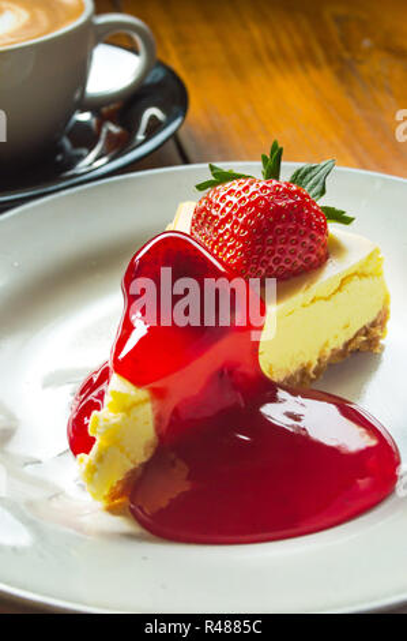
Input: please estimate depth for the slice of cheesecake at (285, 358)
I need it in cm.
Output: 41.7
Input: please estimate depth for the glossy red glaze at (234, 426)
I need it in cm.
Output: 38.6
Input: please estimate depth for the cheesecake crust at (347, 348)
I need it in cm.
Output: 43.1
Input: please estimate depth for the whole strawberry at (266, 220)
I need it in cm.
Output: 39.9
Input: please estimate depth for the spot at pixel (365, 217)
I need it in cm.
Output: 46.1
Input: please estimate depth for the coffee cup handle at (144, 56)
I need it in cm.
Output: 53.3
